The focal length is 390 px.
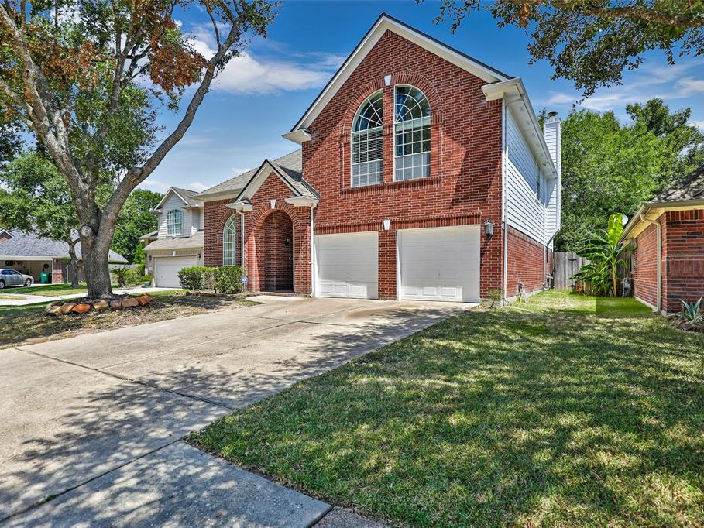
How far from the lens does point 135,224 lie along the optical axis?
51688 mm

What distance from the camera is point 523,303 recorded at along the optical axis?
11.5 meters

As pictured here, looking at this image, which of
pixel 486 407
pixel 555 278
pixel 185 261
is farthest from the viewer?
pixel 185 261

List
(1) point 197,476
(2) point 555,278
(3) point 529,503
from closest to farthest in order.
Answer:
1. (3) point 529,503
2. (1) point 197,476
3. (2) point 555,278

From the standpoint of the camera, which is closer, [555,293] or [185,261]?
[555,293]

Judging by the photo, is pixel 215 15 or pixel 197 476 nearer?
pixel 197 476

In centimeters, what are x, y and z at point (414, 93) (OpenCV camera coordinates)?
(198, -538, 1236)

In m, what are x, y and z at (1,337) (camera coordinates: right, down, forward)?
(-7.01, 1.48, 7.88)

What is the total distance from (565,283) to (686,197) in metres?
12.8

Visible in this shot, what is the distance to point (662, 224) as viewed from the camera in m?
8.69

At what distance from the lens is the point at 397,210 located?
12.4m

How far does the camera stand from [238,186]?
18940mm

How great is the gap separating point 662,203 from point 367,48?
9686mm

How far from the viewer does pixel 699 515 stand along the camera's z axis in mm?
2125

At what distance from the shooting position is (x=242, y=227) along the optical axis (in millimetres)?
15663

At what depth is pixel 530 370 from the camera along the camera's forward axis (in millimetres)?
4876

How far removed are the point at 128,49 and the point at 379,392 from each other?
1209 cm

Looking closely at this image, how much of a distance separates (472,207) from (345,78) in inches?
251

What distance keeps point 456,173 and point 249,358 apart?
8361mm

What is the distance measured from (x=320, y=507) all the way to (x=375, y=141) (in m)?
12.0

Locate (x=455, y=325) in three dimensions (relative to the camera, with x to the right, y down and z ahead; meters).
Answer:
(2.09, 1.24, 7.88)

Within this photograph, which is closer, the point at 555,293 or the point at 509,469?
the point at 509,469

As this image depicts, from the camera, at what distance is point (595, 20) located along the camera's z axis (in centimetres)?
804
